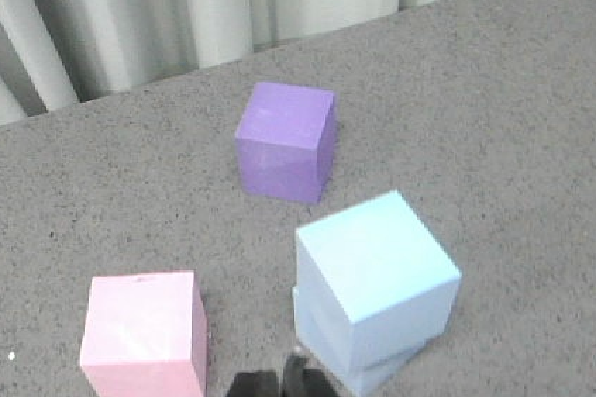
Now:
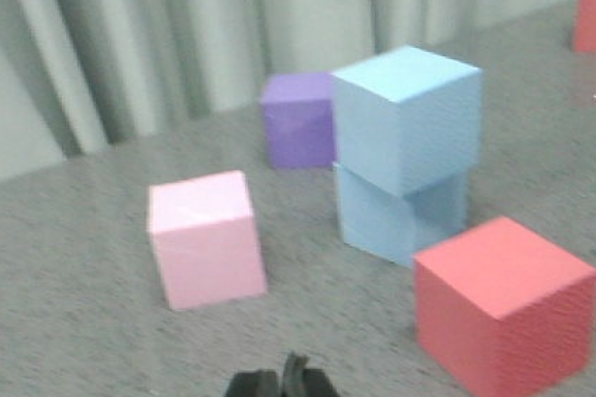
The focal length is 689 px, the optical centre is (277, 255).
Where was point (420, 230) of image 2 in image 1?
[368, 382]
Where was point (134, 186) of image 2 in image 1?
[93, 185]
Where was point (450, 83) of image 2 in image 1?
[418, 296]
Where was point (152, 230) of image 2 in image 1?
[82, 359]
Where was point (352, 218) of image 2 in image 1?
[307, 335]
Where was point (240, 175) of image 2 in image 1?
[189, 279]
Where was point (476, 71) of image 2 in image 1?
[456, 274]
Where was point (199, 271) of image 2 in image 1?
[133, 388]
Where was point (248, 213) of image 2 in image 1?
[186, 356]
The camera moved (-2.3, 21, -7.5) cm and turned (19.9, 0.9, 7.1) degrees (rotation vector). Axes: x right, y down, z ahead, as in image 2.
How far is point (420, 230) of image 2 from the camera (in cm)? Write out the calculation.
In image 1: (368, 382)
Lens distortion: small
With the camera's turn undone = (368, 382) rotated by (-19.9, -0.9, -7.1) degrees = (402, 643)
Shift in y = 643 - 230 = 413 px
Pixels from centre = 643 - 255 = 388 px
Depth = (focal length × move down - pixels from centre × move ahead) / shift = (689 × 21 - 388 × (-7.5)) / 413 = (14469 - (-2910)) / 413 = 17379 / 413 = 42.1 cm
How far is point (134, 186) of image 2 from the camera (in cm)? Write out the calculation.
In image 1: (93, 185)
Lens distortion: small
With the camera's turn undone = (93, 185) rotated by (-19.9, -0.9, -7.1) degrees = (83, 453)
Shift in y = 453 - 186 = 267 px
Pixels from centre = 453 - 255 = 198 px
Depth = (focal length × move down - pixels from centre × move ahead) / shift = (689 × 21 - 198 × (-7.5)) / 267 = (14469 - (-1485)) / 267 = 15954 / 267 = 59.8 cm
